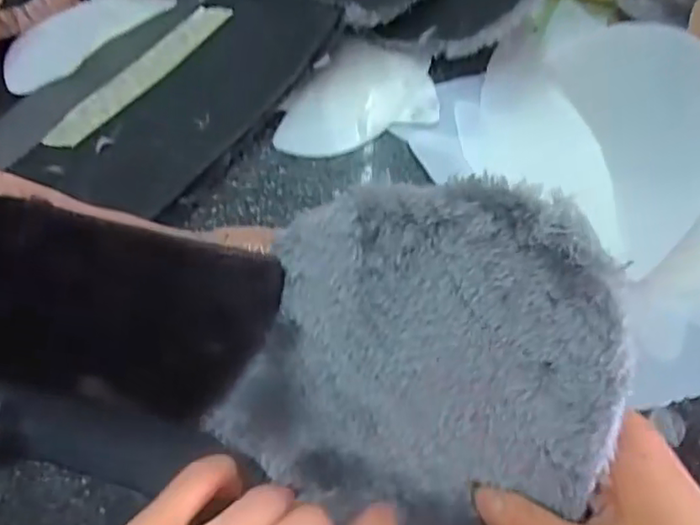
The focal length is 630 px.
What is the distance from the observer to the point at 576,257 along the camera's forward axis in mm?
224

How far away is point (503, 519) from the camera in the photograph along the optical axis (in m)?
0.252

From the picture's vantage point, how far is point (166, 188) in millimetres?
349

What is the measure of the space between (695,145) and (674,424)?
0.450 ft

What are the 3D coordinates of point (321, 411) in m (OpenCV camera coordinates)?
(-0.013, 0.067, 0.283)

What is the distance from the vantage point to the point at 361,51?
15.80 inches

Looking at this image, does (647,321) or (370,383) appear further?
(647,321)

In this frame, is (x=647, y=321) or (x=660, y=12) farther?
(x=660, y=12)

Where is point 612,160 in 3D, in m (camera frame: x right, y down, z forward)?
(0.147, -0.058, 0.352)

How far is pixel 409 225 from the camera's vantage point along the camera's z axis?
264 mm

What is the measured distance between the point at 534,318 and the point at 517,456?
0.060m

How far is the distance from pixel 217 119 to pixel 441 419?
0.701 ft

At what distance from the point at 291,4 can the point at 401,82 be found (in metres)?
0.083

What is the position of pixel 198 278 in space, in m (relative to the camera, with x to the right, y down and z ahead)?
(-0.066, 0.007, 0.273)

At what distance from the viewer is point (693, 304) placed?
325mm

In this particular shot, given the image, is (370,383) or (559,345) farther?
(370,383)

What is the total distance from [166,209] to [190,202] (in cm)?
1.4

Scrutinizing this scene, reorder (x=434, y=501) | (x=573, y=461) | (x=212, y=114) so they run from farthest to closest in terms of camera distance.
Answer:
(x=212, y=114) > (x=434, y=501) > (x=573, y=461)

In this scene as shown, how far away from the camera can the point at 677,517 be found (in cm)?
21.7

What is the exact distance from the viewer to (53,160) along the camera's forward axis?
0.351m

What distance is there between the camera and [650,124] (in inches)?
13.13

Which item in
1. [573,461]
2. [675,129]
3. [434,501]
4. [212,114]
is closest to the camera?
[573,461]

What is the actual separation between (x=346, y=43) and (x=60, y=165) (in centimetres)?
18.8
